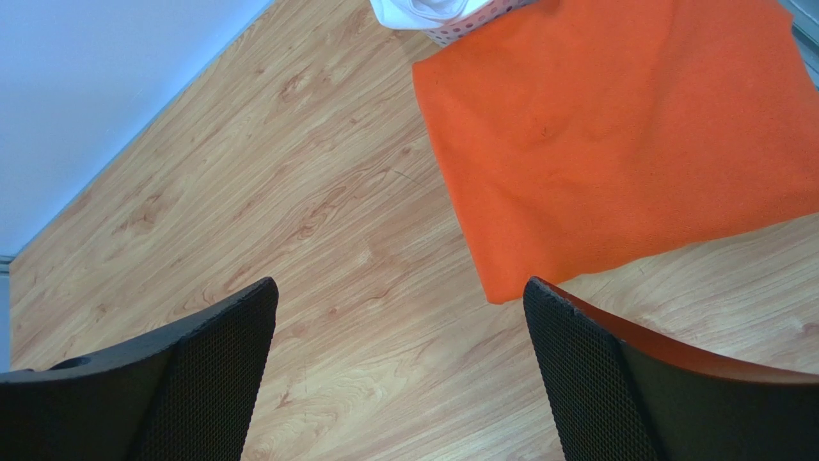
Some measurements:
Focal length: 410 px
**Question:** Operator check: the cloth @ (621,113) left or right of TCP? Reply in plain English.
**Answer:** The answer is right.

